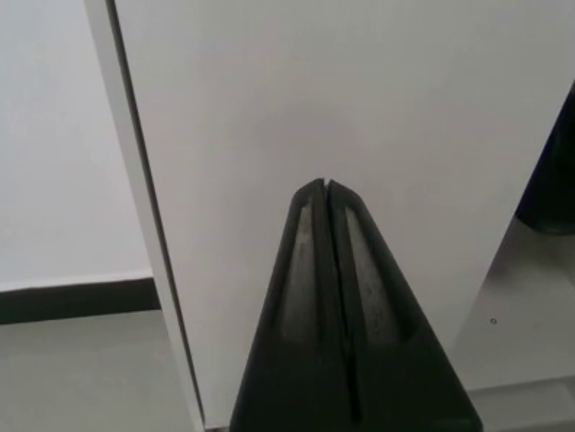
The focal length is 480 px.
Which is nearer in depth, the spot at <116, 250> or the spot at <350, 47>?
the spot at <350, 47>

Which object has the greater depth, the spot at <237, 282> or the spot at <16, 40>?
the spot at <16, 40>

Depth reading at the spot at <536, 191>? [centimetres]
44.5 cm

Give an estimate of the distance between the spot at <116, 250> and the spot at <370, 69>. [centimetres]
53.7 cm

